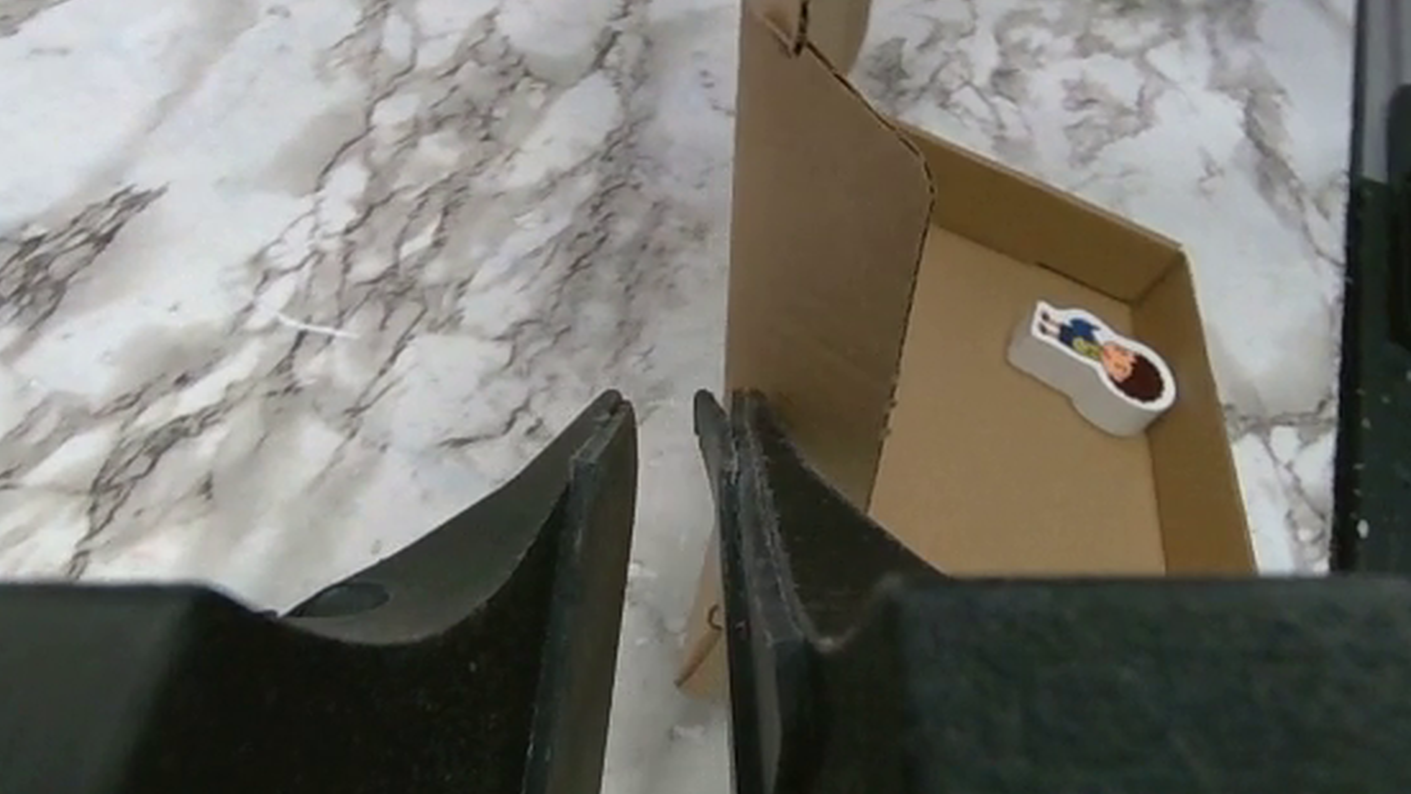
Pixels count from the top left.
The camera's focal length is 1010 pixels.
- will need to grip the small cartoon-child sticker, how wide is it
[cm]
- about 2.6 centimetres
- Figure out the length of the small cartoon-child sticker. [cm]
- about 4.8 centimetres
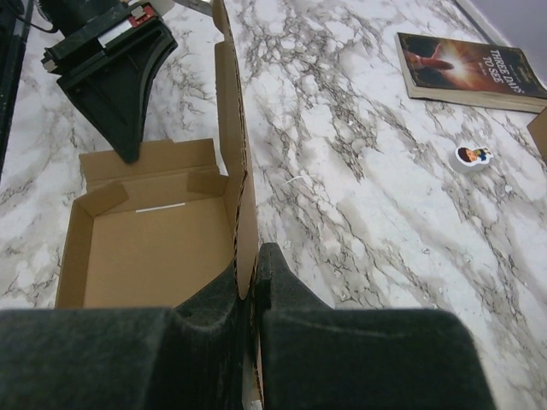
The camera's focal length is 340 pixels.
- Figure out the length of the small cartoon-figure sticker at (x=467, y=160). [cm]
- about 4.8 centimetres
